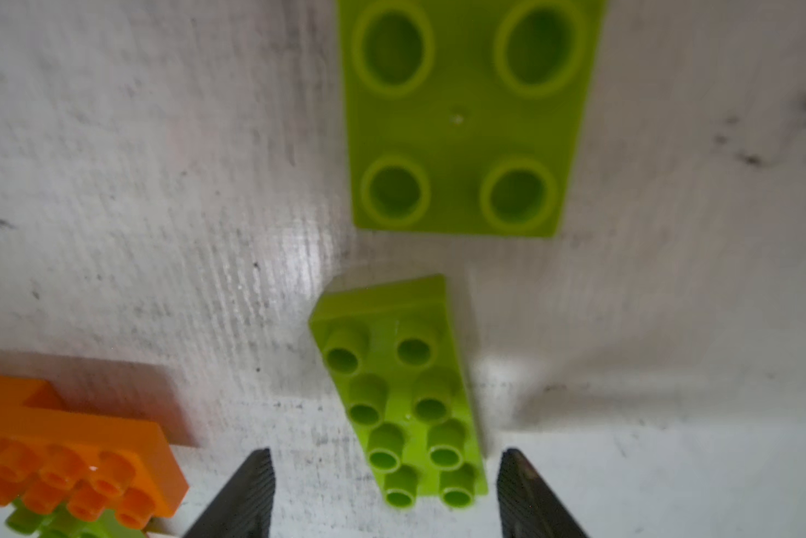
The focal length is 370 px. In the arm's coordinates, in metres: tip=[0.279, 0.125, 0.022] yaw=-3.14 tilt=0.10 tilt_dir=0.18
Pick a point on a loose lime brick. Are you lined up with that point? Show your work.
Loose lime brick: at (406, 392)
Going straight down, the gripper lands at: (382, 470)
Error right in the image ≈ 0.005 m
Error up in the image ≈ 0.024 m
Image right, in the arm's axes = (cos(yaw), sin(yaw)) = (cos(-3.14), sin(-3.14)) = (-1.000, -0.002)
Image up, in the arm's axes = (-sin(yaw), cos(yaw)) = (0.002, -1.000)
Move = error right × image right + error up × image up = 0.005 × (-1.000, -0.002) + 0.024 × (0.002, -1.000) = (-0.005, -0.024) m
Target = tip + move = (0.279, 0.125) + (-0.005, -0.024) = (0.274, 0.101) m
Distance to move = √((-0.005)² + (-0.024)²) = 0.025 m
Lined up (within 0.02 m)? 0.025 ≥ 0.02, so no
